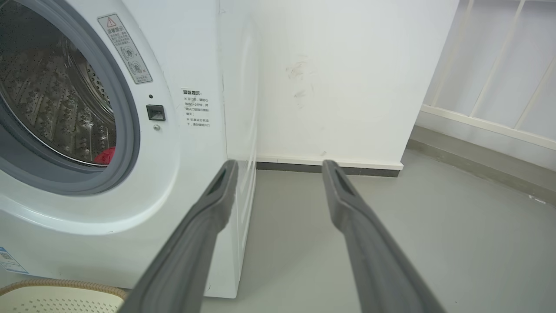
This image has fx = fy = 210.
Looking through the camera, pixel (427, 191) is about 0.977 m away.
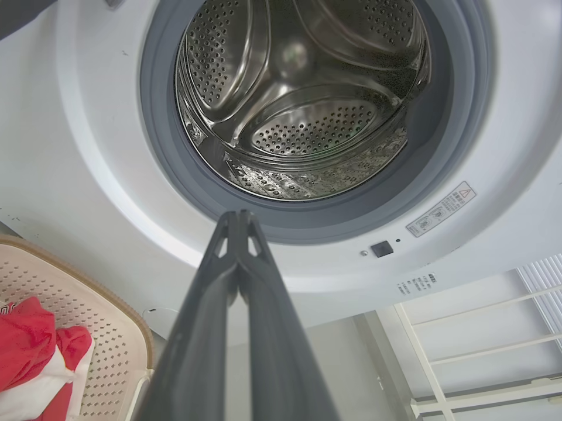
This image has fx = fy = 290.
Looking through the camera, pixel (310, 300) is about 0.445 m away.
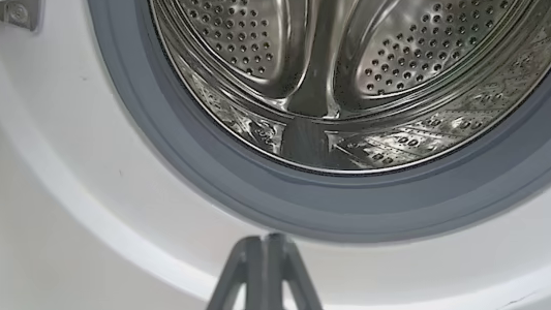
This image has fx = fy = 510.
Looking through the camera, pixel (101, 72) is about 0.344 m away.
